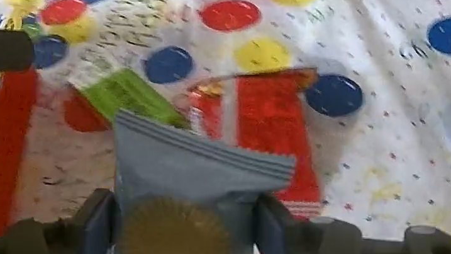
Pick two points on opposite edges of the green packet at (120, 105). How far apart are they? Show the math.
True span ≈ 4.4 cm
Opposite edges: (107, 121), (144, 80)
Apparent span = sqrt((144 - 107)^2 + (121 - 80)^2) = 55 px
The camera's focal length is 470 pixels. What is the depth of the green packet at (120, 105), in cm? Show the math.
Distance = focal length * true span / apparent span = 470 * 4.4 / 55 = 37.6 cm
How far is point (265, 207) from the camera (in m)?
0.118
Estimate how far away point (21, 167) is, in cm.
36.5
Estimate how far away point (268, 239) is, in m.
0.111
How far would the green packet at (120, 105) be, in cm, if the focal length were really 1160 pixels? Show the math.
Distance = focal length * true span / apparent span = 1160 * 4.4 / 55 = 92.8 cm
